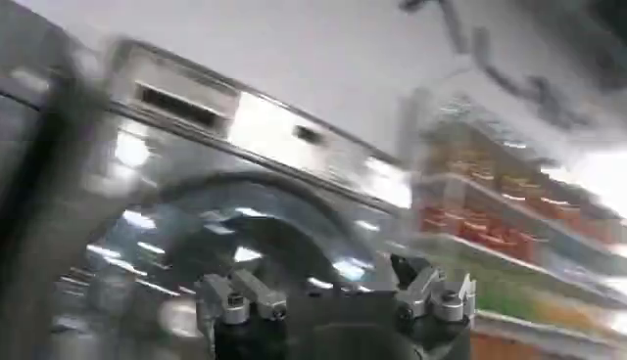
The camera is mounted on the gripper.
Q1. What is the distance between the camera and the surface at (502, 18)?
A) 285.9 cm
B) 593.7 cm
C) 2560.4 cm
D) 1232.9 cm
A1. A) 285.9 cm

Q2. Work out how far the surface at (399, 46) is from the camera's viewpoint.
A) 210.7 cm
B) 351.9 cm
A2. A) 210.7 cm

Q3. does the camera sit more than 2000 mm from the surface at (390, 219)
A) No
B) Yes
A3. A) No

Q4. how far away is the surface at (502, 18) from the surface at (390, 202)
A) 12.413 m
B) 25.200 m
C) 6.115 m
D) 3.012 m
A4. D) 3.012 m

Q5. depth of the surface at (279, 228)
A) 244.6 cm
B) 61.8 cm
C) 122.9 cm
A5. B) 61.8 cm

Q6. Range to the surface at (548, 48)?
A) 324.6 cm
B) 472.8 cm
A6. A) 324.6 cm

